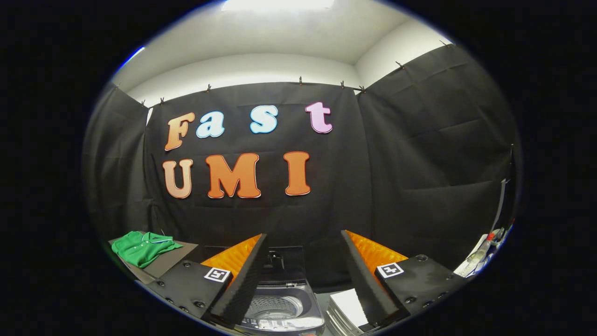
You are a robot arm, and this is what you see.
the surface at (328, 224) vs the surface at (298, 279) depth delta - 59.0 cm.
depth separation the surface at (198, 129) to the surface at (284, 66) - 43.0 cm.
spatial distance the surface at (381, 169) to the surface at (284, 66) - 174.8 cm.
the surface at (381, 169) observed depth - 108.5 cm.
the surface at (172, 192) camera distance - 89.9 cm.
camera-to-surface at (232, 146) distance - 102.0 cm.
